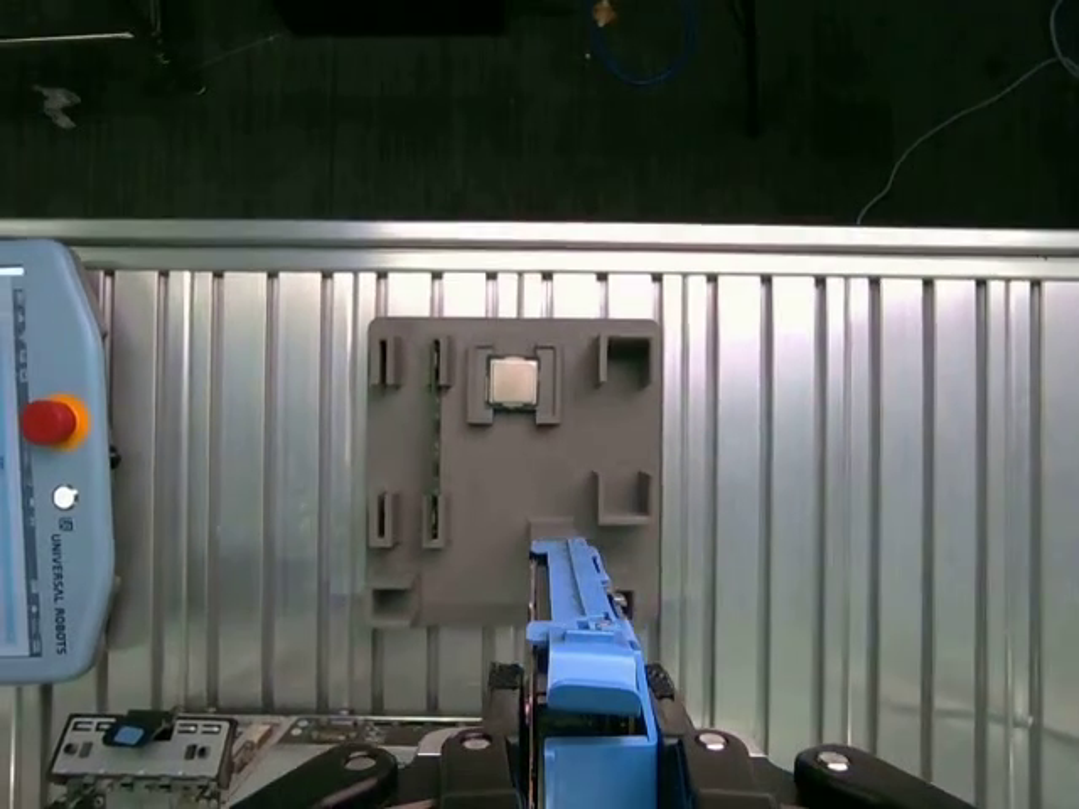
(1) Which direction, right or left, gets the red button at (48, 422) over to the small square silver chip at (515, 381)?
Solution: right
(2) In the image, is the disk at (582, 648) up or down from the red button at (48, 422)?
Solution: down
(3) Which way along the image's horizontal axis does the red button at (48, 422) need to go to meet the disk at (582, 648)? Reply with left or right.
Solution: right
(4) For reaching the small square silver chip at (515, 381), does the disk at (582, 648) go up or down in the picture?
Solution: up
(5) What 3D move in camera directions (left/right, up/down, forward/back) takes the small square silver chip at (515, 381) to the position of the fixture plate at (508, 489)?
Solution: left: 0.2 inches, down: 3.0 inches, forward: 0.4 inches
